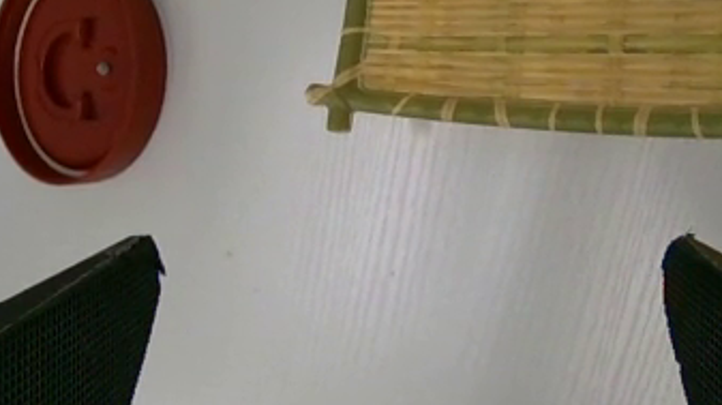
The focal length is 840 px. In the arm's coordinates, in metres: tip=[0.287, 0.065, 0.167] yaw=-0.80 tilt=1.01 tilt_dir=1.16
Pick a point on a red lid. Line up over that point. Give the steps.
Red lid: at (76, 50)
Going straight down, the gripper lands at: (642, 210)
Error right in the image ~ -0.292 m
Error up in the image ~ 0.070 m
Image right, in the arm's axes = (cos(yaw), sin(yaw)) = (cos(-0.80), sin(-0.80)) = (0.697, -0.717)
Image up, in the arm's axes = (-sin(yaw), cos(yaw)) = (0.717, 0.697)
Move = error right * image right + error up * image up = -0.292 * (0.697, -0.717) + 0.070 * (0.717, 0.697) = (-0.153, 0.258) m
Goal = tip + move = (0.287, 0.065) + (-0.153, 0.258) = (0.134, 0.323) m
Distance to move = sqrt((-0.153)**2 + 0.258**2) = 0.300 m
Already lined up (within 0.02 m)? 0.300 >= 0.02, so no
